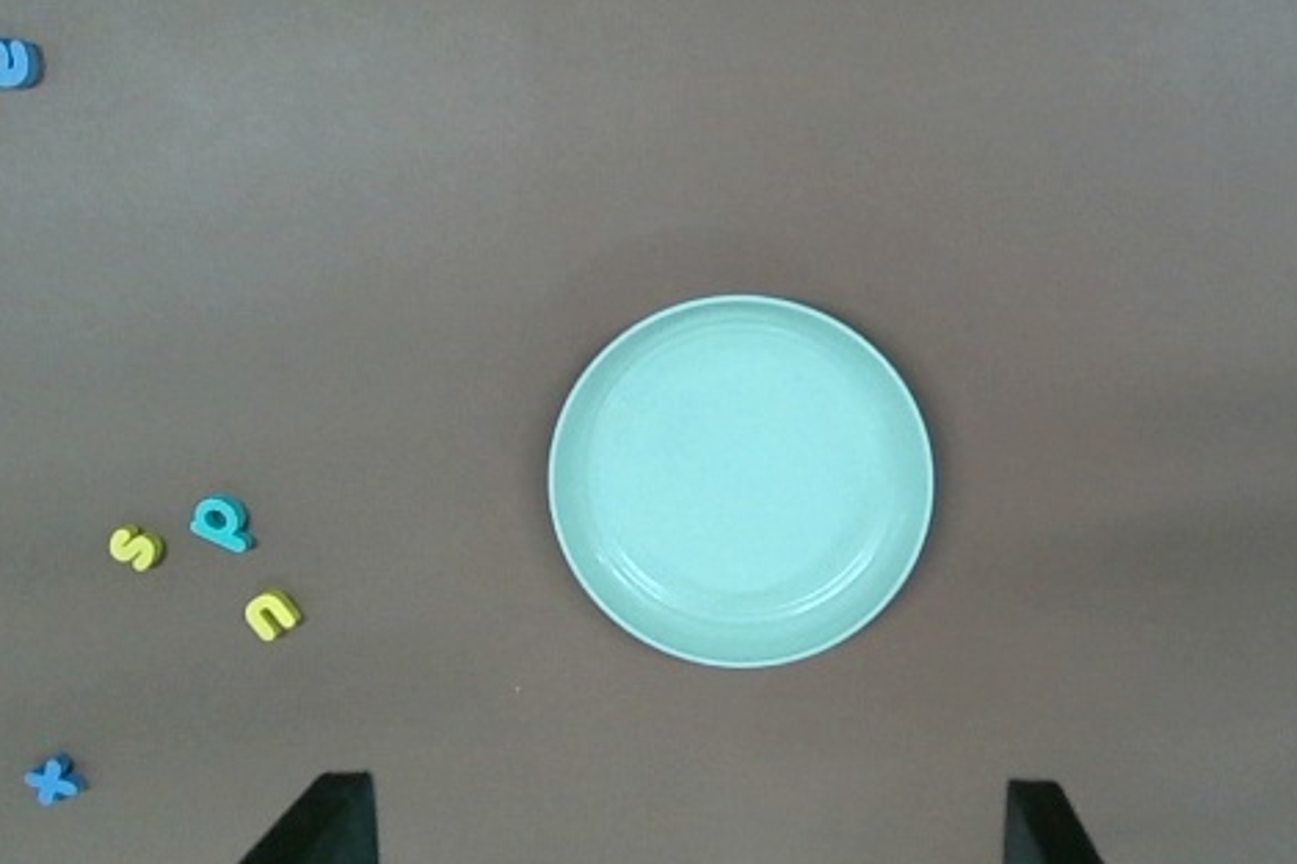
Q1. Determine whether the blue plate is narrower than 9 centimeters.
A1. Nope

